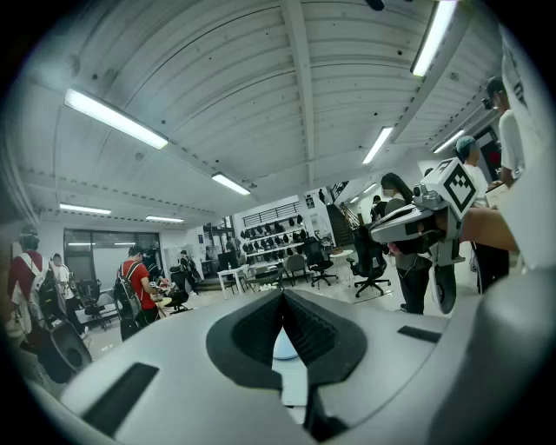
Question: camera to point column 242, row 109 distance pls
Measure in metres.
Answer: Around 1.309m.

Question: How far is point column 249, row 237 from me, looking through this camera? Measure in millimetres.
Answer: Around 3952mm.

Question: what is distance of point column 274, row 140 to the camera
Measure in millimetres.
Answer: Around 2032mm.

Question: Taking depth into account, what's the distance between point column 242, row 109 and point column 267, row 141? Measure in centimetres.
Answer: Around 75.2cm.

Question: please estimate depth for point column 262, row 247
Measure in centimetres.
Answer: Around 385.6cm.

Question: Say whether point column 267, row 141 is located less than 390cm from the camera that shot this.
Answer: Yes.

